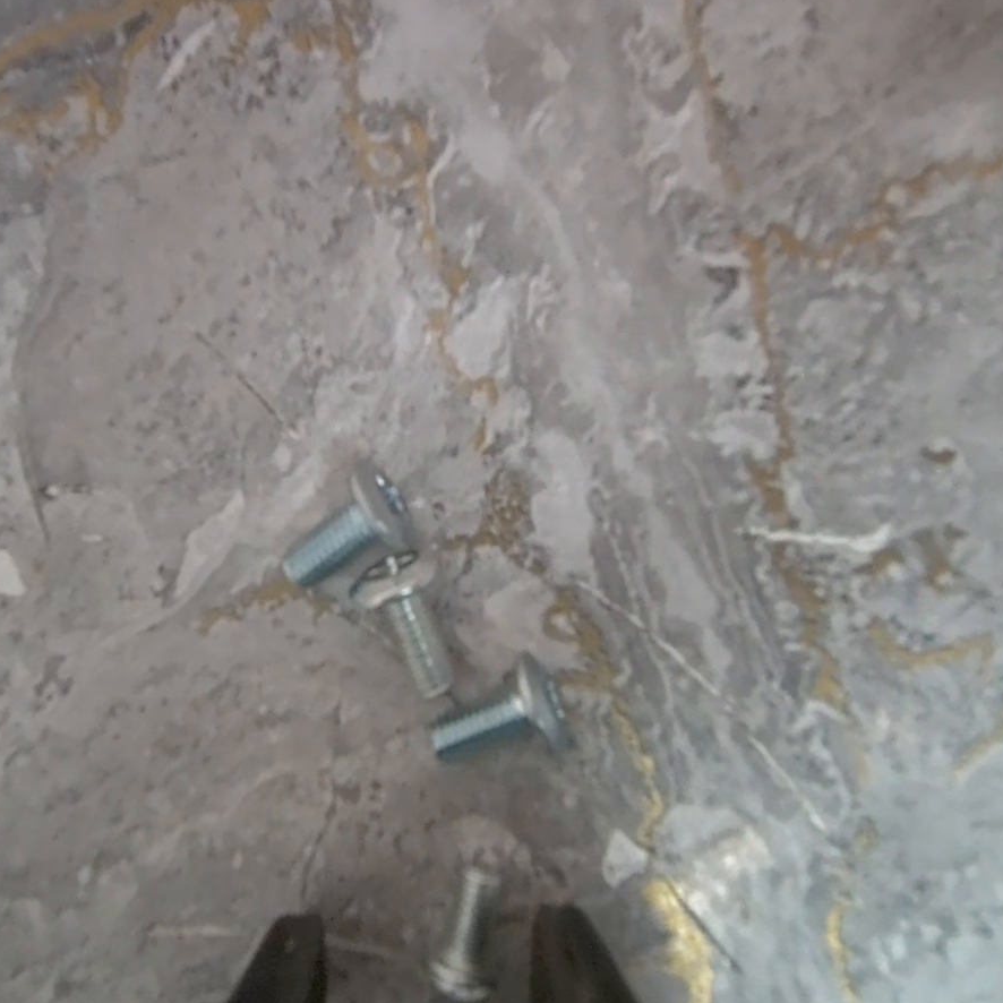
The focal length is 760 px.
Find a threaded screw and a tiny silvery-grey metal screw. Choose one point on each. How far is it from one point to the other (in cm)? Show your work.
Threaded screw: at (459, 965), depth ≈ 9.2 cm
Tiny silvery-grey metal screw: at (519, 710), depth ≈ 8.9 cm
Offset across the image ≈ 3.1 cm
Depth offset = 9.2 - 8.9 = 0.3 cm
Total distance = sqrt(offset across the image^2 + depth offset^2) = sqrt(3.1^2 + 0.3^2) = 3.1 cm
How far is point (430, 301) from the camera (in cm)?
9.1
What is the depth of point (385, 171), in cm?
9.1
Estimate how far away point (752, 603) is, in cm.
9.1
